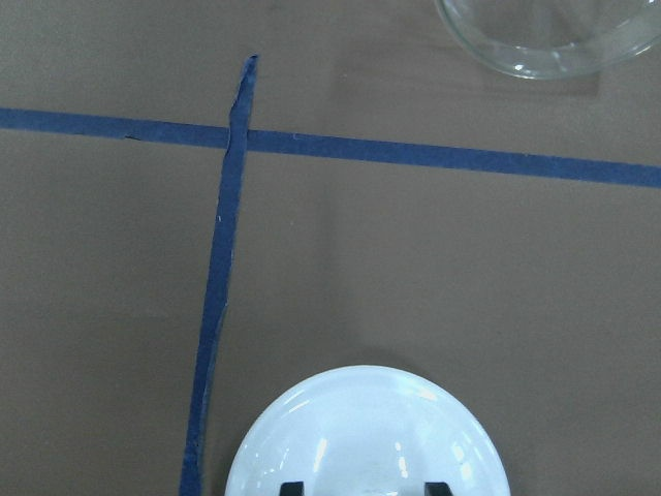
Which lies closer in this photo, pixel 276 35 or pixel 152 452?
pixel 152 452

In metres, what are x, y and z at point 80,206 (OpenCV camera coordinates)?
(-0.113, -0.020, 0.216)

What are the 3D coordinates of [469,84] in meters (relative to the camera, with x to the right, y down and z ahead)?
(0.063, -0.075, 0.217)

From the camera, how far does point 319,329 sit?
0.206 metres

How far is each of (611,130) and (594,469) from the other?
0.476ft

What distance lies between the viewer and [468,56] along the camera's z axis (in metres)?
0.219

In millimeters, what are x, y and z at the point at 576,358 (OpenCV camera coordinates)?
(103, 45, 201)

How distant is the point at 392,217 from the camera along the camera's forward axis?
8.21 inches

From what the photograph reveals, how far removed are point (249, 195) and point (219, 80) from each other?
0.057m

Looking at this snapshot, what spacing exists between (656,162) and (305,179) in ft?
0.505

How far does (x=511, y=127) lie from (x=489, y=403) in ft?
0.394

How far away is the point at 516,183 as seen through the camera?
21.0 centimetres

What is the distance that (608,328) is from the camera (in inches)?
7.96

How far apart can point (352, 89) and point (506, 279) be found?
109mm

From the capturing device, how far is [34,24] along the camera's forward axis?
22.5cm

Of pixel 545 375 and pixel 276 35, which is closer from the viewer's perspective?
pixel 545 375

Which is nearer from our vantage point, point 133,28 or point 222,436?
point 222,436

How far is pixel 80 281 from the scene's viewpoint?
0.212m

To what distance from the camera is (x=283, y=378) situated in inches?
8.01

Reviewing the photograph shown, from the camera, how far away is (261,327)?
0.206 m

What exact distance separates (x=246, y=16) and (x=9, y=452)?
8.57 inches
